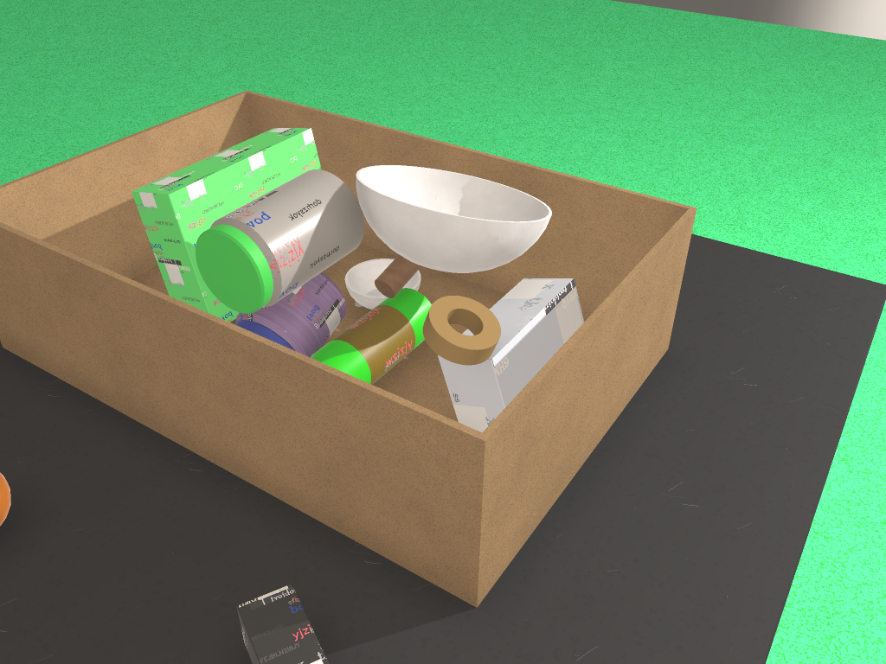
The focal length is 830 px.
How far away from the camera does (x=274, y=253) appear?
2.337 ft

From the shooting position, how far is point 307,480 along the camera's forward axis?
675mm

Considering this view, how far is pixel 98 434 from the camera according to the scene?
0.78m

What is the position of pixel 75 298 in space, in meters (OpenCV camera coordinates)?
(-0.331, -0.030, 0.747)

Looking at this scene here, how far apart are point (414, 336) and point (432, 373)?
0.04 m

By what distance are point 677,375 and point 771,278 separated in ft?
0.83

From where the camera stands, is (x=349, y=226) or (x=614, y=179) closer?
(x=349, y=226)

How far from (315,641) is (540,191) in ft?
1.73

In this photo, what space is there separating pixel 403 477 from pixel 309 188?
30.7 centimetres

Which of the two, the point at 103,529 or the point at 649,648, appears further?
the point at 103,529

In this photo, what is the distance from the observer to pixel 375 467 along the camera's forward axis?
0.61 meters

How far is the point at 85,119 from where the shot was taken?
10.825 feet

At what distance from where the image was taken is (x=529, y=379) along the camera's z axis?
752 mm

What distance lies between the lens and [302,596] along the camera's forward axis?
0.64m

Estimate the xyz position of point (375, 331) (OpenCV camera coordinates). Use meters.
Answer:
(-0.066, 0.000, 0.819)

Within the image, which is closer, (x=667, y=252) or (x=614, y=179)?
(x=667, y=252)

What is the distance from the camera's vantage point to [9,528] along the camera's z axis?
2.256 ft
